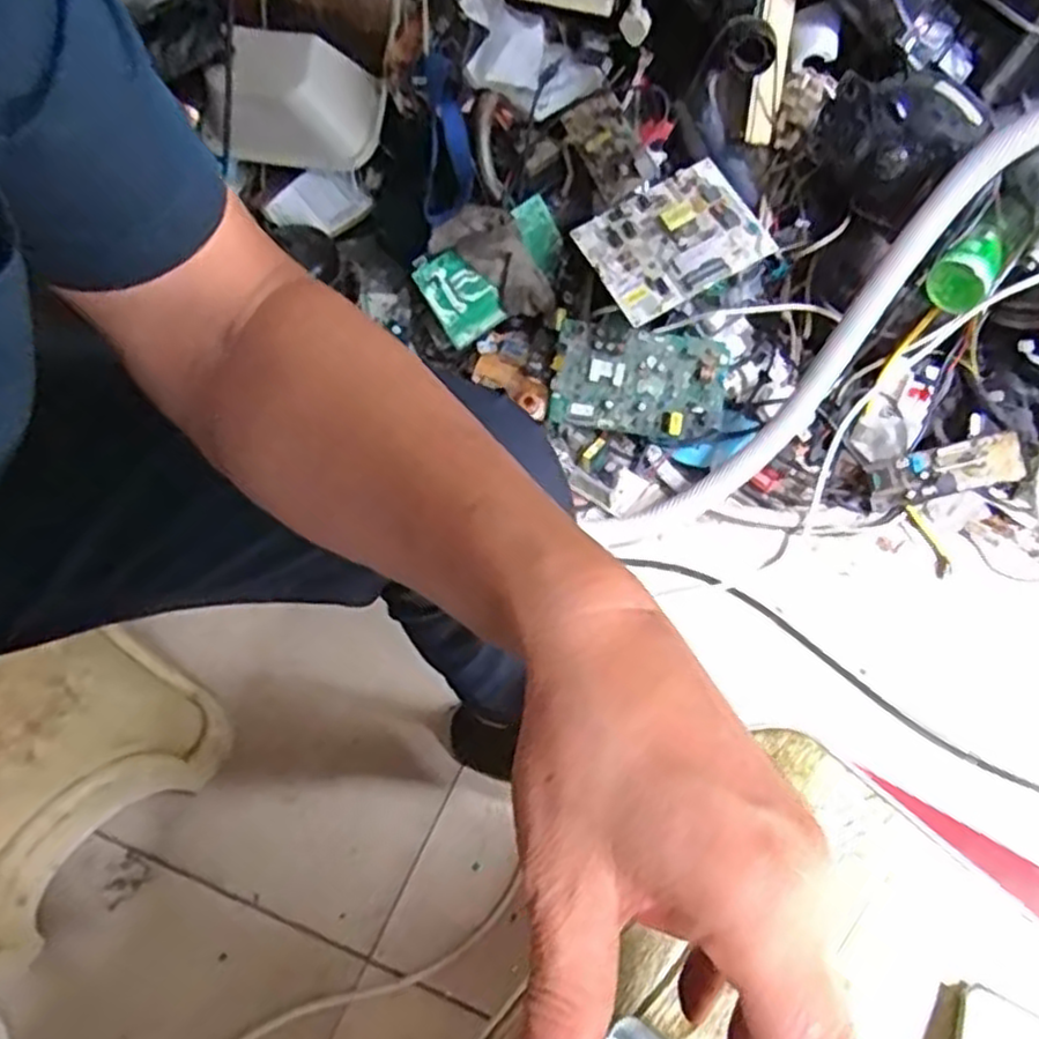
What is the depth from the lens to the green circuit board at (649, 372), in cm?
100.3
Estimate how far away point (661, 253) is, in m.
0.965
